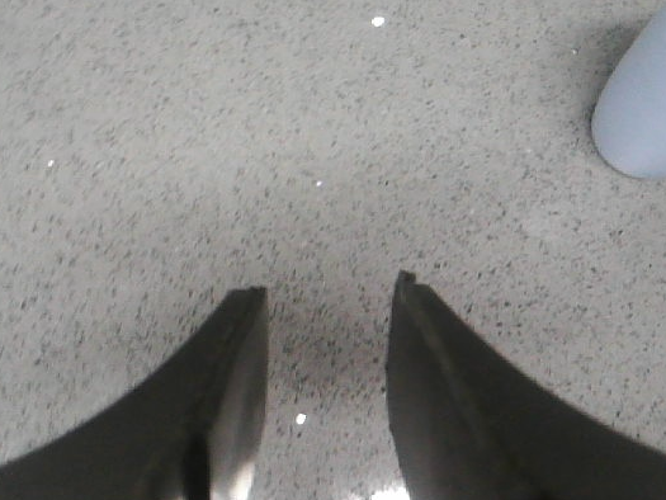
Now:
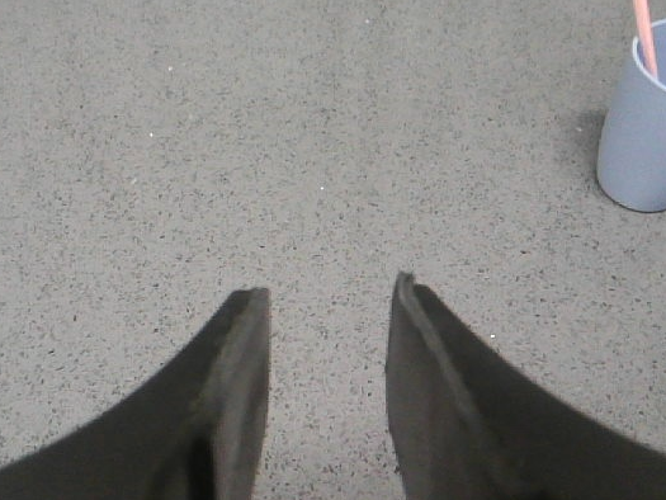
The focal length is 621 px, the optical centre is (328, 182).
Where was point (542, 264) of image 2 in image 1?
[511, 254]
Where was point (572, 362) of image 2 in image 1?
hidden
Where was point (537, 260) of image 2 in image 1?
[505, 249]
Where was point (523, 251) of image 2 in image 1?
[489, 237]
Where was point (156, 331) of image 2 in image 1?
[41, 366]
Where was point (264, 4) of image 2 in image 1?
out of view
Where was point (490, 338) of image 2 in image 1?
hidden
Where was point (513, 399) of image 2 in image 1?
on the gripper
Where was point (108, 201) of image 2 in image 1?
out of view
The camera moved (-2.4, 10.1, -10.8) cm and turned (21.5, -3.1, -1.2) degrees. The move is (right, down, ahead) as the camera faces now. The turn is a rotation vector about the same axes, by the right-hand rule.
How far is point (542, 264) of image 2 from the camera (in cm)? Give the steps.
In image 1: (511, 254)
Lens distortion: small
With the camera's turn undone = (511, 254) rotated by (-21.5, 3.1, 1.2) degrees = (570, 523)
Shift in y = 523 - 264 = 259 px
Pixels from centre = 523 - 182 = 341 px
Depth = (focal length * move down - pixels from centre * move ahead) / shift = (621 * 10.1 - 341 * (-10.8)) / 259 = (6272.1 - (-3682.8)) / 259 = 9954.9 / 259 = 38.4 cm
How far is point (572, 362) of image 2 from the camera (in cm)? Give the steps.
In image 1: hidden, so can't triangulate
Depth ~ 34.4 cm
